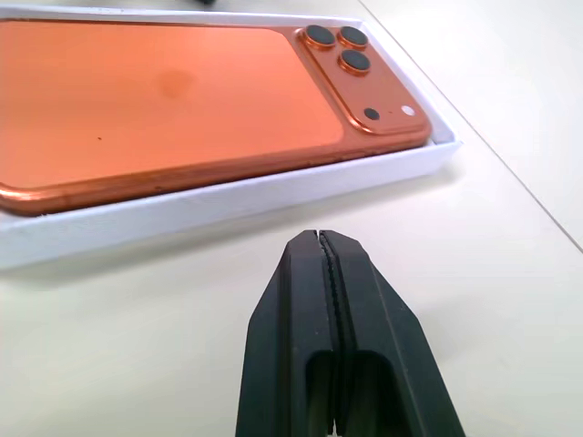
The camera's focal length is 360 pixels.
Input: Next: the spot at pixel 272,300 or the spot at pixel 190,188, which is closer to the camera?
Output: the spot at pixel 272,300
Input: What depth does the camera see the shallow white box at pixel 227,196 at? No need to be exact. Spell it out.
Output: twelve centimetres
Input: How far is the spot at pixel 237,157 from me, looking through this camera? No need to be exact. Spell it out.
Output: twelve centimetres
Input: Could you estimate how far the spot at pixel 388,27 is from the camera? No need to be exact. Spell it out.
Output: twenty-seven centimetres
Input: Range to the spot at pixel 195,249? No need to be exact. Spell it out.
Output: thirteen centimetres
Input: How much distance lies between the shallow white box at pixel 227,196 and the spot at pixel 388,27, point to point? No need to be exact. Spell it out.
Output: twenty-two centimetres
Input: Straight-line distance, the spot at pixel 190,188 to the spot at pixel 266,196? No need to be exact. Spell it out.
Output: three centimetres
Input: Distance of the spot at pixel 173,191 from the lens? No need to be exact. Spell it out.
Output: twelve centimetres
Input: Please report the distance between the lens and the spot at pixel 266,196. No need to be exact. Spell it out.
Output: thirteen centimetres
